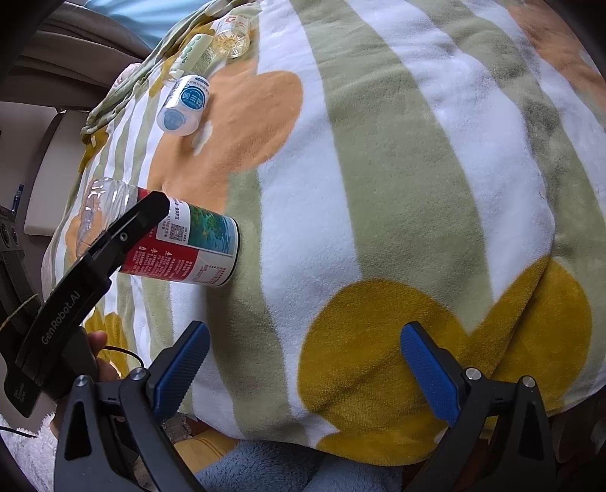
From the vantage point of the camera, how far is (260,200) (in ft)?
0.59

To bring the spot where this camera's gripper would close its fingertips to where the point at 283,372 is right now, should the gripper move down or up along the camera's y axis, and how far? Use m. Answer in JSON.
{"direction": "down", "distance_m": 0.049}

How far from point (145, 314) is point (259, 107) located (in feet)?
0.97

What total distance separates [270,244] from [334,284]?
2.25 inches

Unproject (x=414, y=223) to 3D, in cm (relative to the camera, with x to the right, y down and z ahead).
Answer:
(6.0, -1.9, 11.5)

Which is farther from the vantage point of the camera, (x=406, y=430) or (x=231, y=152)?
(x=231, y=152)

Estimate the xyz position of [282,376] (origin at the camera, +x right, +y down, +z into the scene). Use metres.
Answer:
(-0.016, 0.089, 0.159)

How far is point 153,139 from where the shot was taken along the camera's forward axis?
0.32 metres

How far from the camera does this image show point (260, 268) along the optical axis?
169mm

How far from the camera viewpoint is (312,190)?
15.3 centimetres

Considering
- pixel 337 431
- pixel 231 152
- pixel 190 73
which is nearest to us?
pixel 337 431

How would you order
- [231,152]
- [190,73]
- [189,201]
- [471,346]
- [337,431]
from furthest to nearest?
[190,73] > [189,201] > [231,152] > [337,431] > [471,346]

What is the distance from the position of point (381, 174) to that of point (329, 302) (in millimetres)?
84

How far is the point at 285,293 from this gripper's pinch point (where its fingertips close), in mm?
33

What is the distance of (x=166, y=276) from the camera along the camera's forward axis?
146mm

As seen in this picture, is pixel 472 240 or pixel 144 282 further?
pixel 144 282

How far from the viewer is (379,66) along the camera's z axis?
0.14 meters

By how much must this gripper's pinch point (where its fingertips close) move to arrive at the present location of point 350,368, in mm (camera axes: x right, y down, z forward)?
(28, 33, 3)

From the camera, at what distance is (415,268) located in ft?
0.37

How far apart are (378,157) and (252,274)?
12.1 centimetres

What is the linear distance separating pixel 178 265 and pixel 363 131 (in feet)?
0.51

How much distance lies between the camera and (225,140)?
0.21 metres

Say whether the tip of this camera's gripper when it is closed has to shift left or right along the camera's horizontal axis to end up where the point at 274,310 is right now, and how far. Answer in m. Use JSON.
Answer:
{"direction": "left", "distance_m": 0.022}

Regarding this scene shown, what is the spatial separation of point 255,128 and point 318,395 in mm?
229

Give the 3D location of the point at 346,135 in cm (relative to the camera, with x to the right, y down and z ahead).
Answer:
(3.0, -8.5, 14.3)

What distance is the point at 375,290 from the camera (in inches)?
4.96

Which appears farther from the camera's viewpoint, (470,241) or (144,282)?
(144,282)
